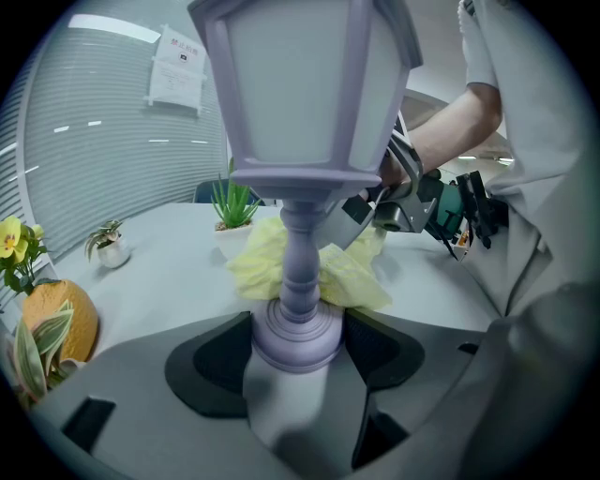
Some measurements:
depth from camera for the surface at (255,296)
No need to be exact.
101 millimetres.
Which would the camera see as farther away: the surface at (392,175) or the surface at (382,249)?
the surface at (382,249)
Work out how far the surface at (201,260) is from the camera's viewpoint. No need to be exact.
Maybe 174 millimetres.
What's the z-distance of the surface at (414,263) from the camera? No need to be exact.
Maybe 187 millimetres.
How far is the surface at (244,284) from where the picture was taken? No need to be exact.
Maybe 98 millimetres.
From the camera's point of view, is the surface at (182,298) more than 50 millimetres away? Yes or no?
yes
Based on this photo, what's the distance between the surface at (201,260) and the surface at (414,263)? No need to be exact.
Roughly 322 millimetres in a straight line.
